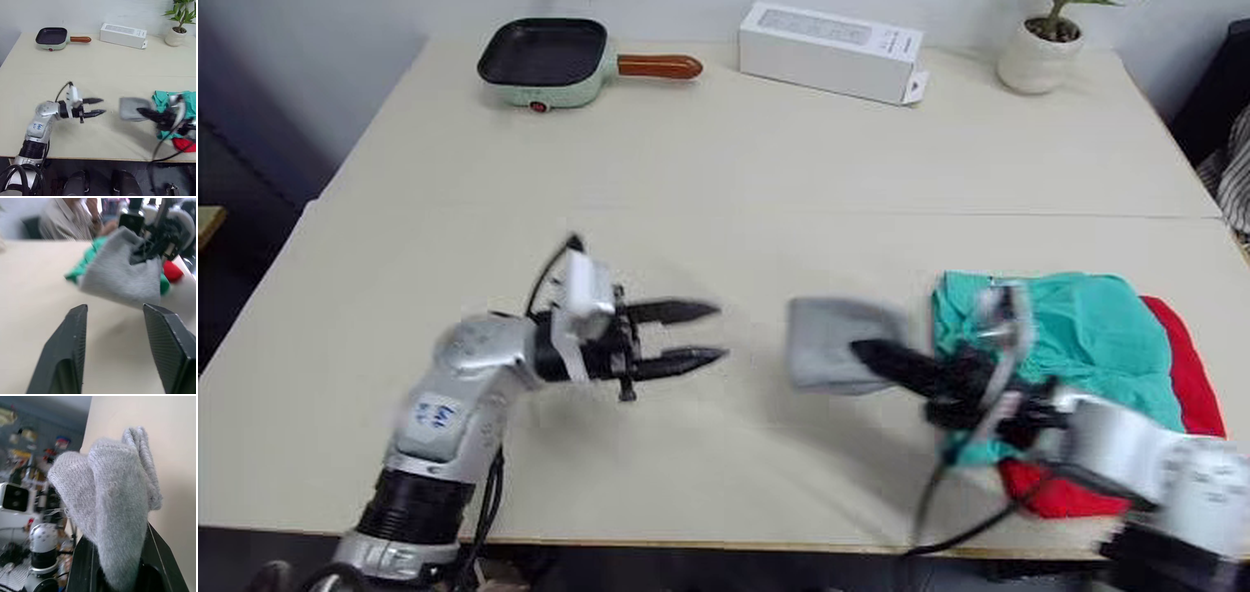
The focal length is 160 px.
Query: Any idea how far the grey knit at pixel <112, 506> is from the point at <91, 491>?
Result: 1.1cm
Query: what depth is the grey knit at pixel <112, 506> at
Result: 5.6cm
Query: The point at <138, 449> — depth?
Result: 8.1cm
